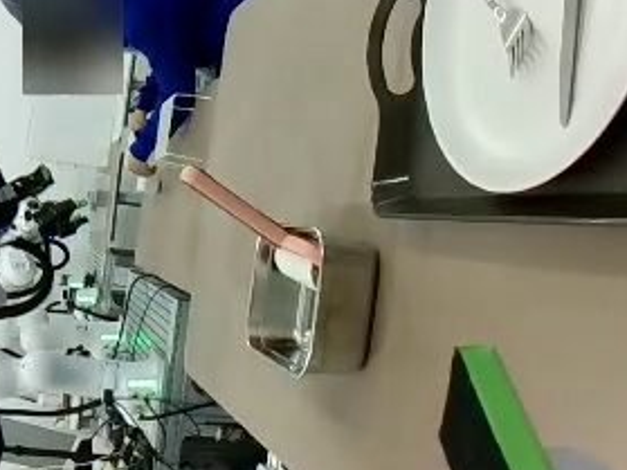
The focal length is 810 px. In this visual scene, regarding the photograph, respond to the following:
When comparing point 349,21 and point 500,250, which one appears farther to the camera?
point 349,21

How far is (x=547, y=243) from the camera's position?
1.574ft

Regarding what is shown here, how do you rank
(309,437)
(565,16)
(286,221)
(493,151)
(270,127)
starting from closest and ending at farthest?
(565,16) < (493,151) < (309,437) < (286,221) < (270,127)

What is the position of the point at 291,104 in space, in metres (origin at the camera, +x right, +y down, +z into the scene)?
(-0.026, -0.154, 0.957)

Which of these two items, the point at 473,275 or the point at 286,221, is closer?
the point at 473,275

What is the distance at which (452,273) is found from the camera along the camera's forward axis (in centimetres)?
57.7

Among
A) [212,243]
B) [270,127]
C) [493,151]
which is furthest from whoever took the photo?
[212,243]

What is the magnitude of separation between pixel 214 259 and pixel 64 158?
3389 mm

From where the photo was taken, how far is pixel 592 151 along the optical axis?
0.442 m

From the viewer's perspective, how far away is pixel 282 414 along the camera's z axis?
2.776ft

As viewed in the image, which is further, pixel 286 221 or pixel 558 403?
pixel 286 221

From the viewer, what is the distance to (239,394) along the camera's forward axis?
99.8cm

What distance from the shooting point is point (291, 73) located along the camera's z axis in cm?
97.2

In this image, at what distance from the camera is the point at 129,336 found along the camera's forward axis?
2.942 meters

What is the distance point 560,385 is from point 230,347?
2.190 feet

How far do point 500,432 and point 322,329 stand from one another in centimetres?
52.2

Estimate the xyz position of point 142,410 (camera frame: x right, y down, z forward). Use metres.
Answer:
(-0.462, 0.489, 2.187)

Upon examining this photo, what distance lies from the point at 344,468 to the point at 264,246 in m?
0.247

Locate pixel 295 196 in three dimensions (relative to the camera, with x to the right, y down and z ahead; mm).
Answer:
(-20, -42, 906)

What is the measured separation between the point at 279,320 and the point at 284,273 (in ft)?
0.157

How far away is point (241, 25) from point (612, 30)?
90.5 cm

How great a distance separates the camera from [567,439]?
435 mm

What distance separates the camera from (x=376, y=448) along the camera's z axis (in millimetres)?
645
